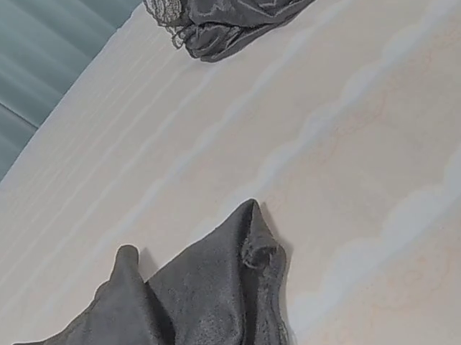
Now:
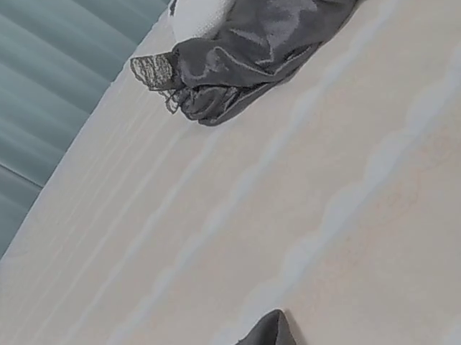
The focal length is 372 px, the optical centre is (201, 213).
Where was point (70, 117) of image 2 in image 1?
[73, 62]
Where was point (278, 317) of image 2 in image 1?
[253, 205]
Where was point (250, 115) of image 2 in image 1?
[248, 52]
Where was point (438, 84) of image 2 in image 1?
[412, 28]
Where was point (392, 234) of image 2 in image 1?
[356, 140]
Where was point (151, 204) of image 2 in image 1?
[148, 130]
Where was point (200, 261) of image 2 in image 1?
[190, 172]
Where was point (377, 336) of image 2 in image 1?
[334, 217]
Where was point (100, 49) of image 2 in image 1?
out of view
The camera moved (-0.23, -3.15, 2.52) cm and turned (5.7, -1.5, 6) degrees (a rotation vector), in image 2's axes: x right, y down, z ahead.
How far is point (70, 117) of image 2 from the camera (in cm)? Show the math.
Match in image 1: (73, 62)
Lens distortion: too large to triangulate
Estimated depth ≈ 158.6 cm
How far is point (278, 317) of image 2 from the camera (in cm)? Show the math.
Match in image 1: (253, 205)
Lens distortion: small
With the camera's turn undone = (253, 205) rotated by (-5.7, 1.5, -6) degrees = (264, 236)
Parallax in y = 236 - 317 = -81 px
Pixels from centre = 236 - 213 = 23 px
Depth = (focal length × move down - pixels from centre × move ahead) / parallax = (372 × (-3.15) - 23 × 2.52) / (-81) = (-1171.8 - 57.96) / (-81) = -1229.76 / (-81) = 15.2 cm
